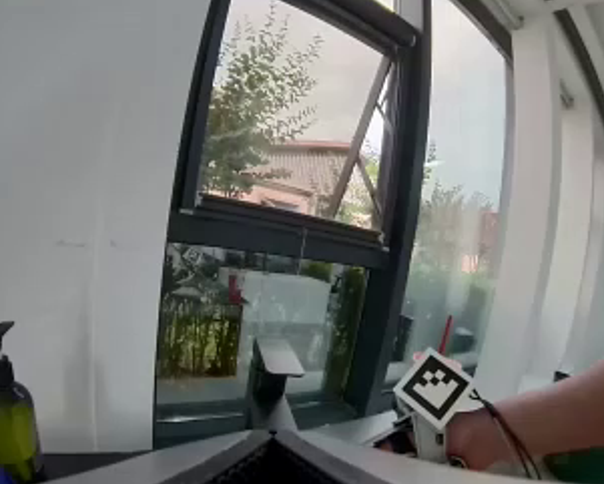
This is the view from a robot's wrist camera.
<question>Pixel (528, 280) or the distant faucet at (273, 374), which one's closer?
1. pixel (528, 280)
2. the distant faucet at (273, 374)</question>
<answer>2. the distant faucet at (273, 374)</answer>
